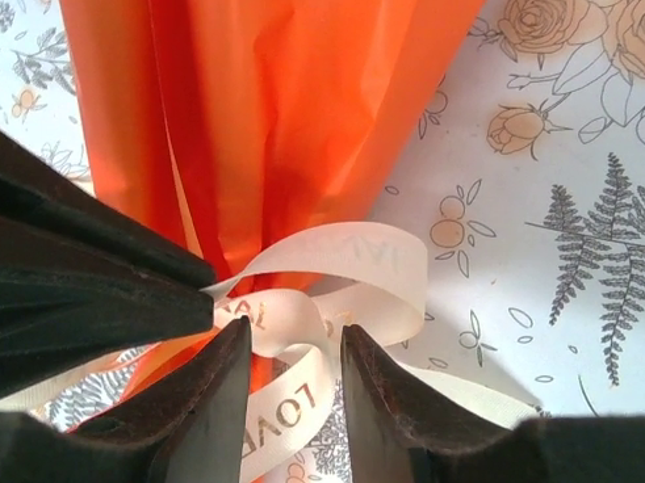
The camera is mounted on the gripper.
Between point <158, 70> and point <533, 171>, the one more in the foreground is point <158, 70>.
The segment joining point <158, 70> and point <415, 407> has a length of 13 centimeters.
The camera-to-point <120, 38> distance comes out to 17 centimeters.
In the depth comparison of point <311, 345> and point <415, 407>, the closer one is point <415, 407>.
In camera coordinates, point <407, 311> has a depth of 16 centimeters.
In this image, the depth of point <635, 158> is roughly 18 centimeters.
